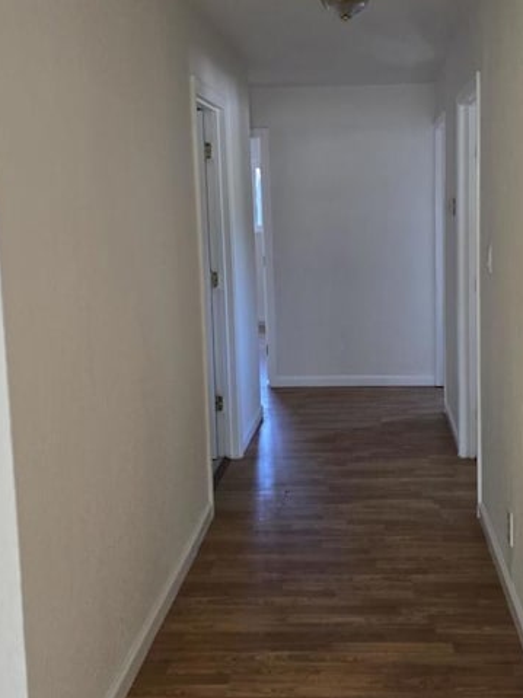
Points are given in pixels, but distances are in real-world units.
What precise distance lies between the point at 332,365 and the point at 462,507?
2679 millimetres

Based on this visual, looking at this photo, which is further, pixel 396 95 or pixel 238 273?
pixel 396 95

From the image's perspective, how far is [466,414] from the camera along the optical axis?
183 inches

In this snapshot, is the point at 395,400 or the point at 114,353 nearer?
the point at 114,353

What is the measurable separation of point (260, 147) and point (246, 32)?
2084mm

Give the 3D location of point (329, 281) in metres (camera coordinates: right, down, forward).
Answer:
(0.51, -0.50, 6.45)

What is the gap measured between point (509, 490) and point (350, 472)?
1615mm

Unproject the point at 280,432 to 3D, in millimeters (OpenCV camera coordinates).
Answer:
(124, 517, 5473)

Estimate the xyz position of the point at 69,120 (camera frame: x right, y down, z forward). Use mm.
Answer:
(-486, -582, 2231)

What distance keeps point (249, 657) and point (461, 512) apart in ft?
4.86

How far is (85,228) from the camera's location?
2.34m

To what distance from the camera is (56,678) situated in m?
2.13

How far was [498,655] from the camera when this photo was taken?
2.72 m

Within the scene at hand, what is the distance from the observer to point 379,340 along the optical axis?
6.47 meters

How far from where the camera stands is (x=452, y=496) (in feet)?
13.6

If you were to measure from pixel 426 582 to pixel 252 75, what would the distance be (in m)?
3.70

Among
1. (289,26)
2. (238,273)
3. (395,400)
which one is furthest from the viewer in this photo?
(395,400)

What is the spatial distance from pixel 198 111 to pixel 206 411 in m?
1.38

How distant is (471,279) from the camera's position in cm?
457

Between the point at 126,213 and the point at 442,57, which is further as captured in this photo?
the point at 442,57

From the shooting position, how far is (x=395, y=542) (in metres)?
3.66

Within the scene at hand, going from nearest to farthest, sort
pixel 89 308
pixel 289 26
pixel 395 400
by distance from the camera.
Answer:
pixel 89 308 < pixel 289 26 < pixel 395 400

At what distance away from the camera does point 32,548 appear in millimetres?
1995
